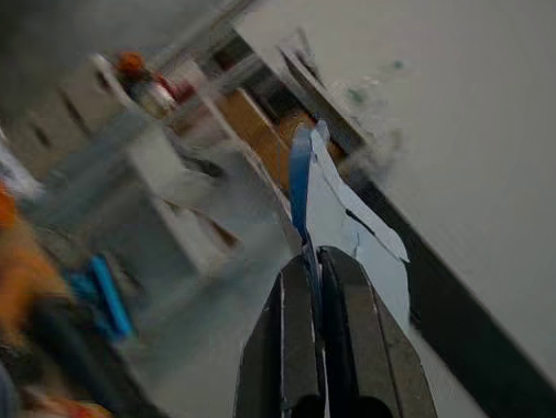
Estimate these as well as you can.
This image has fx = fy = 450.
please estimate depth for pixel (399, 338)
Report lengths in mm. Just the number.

78

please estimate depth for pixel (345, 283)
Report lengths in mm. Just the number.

87

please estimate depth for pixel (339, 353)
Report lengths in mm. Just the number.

77

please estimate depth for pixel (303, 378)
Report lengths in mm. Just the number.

69

